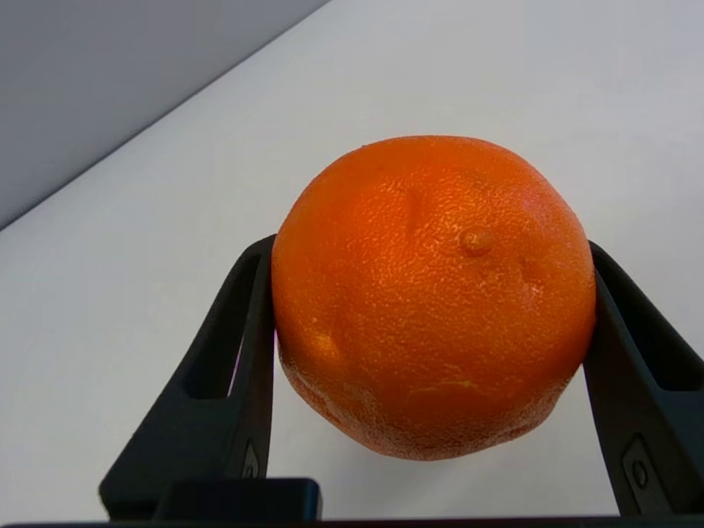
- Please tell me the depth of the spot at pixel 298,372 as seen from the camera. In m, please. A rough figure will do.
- Around 0.10 metres.
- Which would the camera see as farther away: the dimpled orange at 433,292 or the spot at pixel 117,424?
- the spot at pixel 117,424
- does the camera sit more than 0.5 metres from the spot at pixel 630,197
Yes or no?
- no
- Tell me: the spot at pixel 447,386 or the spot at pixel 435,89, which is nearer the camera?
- Closer: the spot at pixel 447,386
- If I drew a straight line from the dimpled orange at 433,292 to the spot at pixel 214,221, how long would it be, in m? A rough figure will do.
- About 0.19 metres.
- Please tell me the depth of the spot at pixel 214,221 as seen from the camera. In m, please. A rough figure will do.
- The spot at pixel 214,221 sits about 0.24 metres away.
